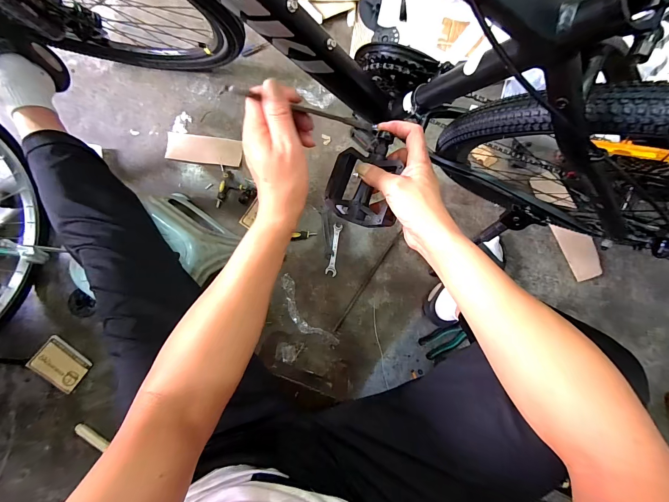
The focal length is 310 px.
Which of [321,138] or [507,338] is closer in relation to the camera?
[507,338]

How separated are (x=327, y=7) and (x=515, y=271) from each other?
876 mm

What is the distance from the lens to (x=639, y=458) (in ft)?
0.749

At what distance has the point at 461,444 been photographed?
1.166ft

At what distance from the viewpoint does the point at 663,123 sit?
27.1 cm

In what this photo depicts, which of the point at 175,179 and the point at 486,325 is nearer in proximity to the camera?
the point at 486,325

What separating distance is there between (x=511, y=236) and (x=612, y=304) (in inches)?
12.79

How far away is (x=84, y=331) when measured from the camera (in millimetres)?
823

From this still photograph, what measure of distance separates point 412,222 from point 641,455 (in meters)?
0.257

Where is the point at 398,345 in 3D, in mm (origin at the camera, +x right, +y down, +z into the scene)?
(171, 254, 828)

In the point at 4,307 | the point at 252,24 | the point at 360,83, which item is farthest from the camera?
the point at 4,307

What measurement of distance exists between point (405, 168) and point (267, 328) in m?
0.595

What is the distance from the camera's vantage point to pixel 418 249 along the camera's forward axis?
0.363 m

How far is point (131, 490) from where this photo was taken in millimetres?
220

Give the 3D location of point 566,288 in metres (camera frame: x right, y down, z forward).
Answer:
(0.628, 0.103, 0.835)

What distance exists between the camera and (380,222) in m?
0.376

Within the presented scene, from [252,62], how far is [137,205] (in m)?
0.534

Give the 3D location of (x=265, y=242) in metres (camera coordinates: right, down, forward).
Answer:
(-0.072, -0.009, 0.323)

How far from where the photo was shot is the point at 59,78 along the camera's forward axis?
0.654 m

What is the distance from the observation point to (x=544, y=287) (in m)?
0.835

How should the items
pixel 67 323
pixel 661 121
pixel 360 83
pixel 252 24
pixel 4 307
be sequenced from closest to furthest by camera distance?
pixel 661 121
pixel 252 24
pixel 360 83
pixel 4 307
pixel 67 323

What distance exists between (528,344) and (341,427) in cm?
27.9

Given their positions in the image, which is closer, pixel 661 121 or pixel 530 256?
pixel 661 121
